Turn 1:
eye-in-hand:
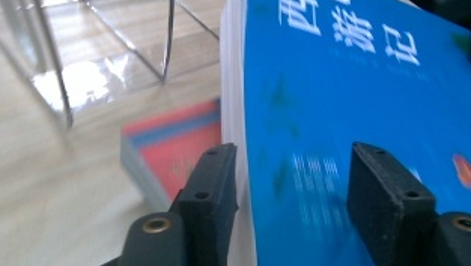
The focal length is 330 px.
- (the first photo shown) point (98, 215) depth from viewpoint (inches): 7.4
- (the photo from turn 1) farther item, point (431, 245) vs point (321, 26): point (321, 26)
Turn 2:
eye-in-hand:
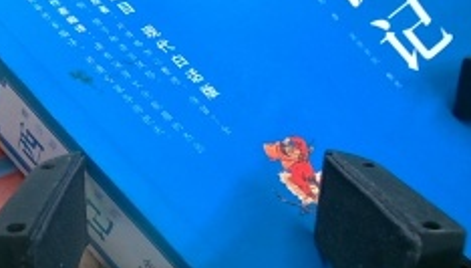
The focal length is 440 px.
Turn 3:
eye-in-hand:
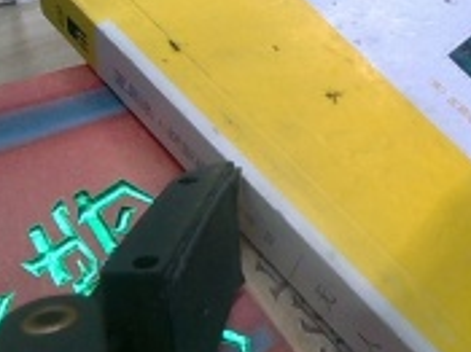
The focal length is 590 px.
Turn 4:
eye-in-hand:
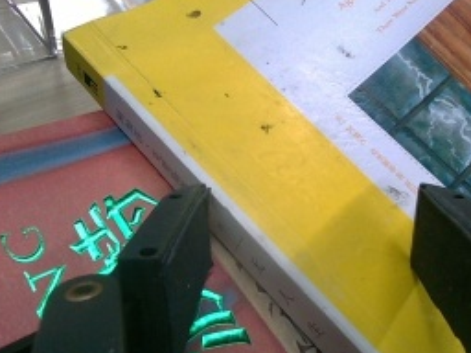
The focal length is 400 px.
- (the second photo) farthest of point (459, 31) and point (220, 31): point (459, 31)
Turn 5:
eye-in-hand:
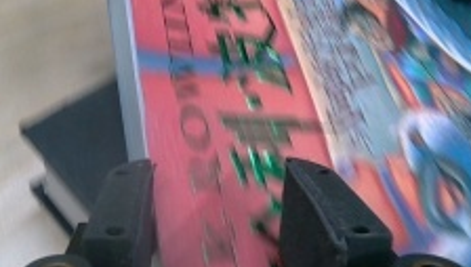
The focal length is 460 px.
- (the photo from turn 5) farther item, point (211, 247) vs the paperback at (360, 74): paperback at (360, 74)
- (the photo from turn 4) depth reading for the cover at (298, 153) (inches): 4.0
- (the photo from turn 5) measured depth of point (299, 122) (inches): 5.4
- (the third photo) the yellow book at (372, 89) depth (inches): 4.5
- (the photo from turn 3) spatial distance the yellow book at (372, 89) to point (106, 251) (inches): 2.3
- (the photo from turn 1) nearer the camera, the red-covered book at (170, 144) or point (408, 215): point (408, 215)
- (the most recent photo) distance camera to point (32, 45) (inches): 7.7
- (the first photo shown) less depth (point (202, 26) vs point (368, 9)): point (368, 9)
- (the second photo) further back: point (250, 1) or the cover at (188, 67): point (250, 1)
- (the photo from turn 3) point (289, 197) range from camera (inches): 4.0
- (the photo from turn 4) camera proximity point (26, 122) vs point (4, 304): point (4, 304)
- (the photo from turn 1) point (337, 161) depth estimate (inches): 4.2
